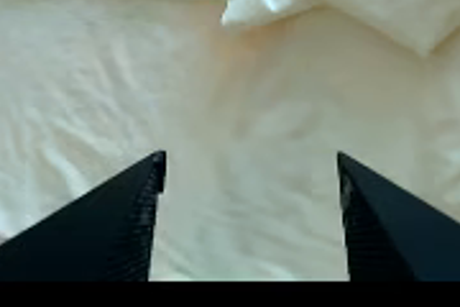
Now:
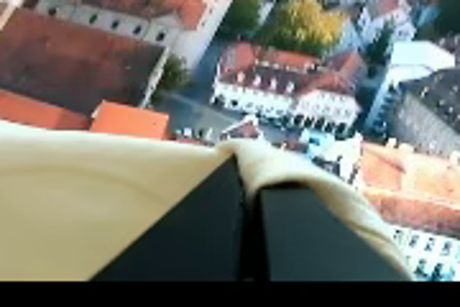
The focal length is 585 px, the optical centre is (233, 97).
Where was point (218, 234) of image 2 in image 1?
on the gripper
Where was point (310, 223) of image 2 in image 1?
on the gripper
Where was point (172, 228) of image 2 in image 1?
on the gripper
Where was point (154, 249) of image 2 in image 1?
on the gripper
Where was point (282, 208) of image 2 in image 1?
on the gripper
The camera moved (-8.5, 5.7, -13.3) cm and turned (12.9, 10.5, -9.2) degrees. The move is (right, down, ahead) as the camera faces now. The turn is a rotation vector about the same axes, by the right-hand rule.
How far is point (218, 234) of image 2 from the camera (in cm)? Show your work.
Match in image 1: it moves with the camera, so can't triangulate
Depth ≈ 11.6 cm
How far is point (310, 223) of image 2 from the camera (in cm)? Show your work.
Match in image 1: it moves with the camera, so can't triangulate
Depth ≈ 11.9 cm
